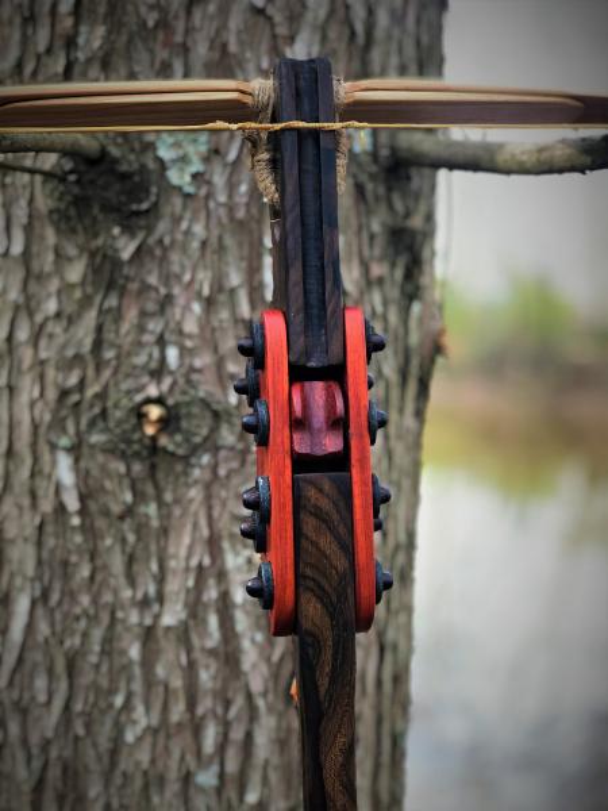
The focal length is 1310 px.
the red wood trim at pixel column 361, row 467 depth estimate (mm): 738
